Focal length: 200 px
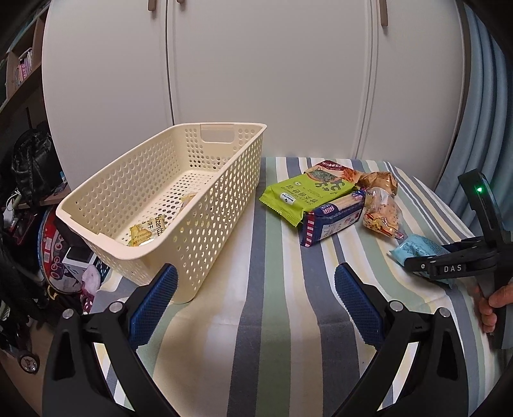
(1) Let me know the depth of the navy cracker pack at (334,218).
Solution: 23.5cm
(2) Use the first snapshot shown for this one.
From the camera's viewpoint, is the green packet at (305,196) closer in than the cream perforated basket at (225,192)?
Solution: no
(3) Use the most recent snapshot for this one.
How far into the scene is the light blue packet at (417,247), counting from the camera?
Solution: 19.7cm
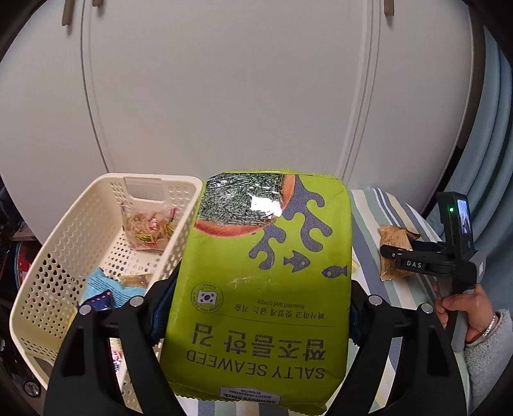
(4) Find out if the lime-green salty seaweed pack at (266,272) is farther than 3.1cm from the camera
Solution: yes
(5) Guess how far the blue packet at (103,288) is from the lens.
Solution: 17.6cm
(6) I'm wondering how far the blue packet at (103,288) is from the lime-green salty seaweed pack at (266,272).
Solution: 22.6cm
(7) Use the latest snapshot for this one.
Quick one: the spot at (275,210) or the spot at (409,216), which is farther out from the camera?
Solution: the spot at (409,216)
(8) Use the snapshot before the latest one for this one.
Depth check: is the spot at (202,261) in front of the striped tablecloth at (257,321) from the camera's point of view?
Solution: no
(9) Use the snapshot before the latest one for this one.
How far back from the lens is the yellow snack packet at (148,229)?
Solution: 21.2cm
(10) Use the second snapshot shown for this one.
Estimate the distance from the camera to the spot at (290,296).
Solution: 7.3cm
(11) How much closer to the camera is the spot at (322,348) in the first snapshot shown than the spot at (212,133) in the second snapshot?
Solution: 17.4cm
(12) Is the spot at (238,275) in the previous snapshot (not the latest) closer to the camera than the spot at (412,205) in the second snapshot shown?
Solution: yes
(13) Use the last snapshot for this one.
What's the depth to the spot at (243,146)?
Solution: 31.3cm
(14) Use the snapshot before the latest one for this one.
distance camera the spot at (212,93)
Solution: 35.3cm
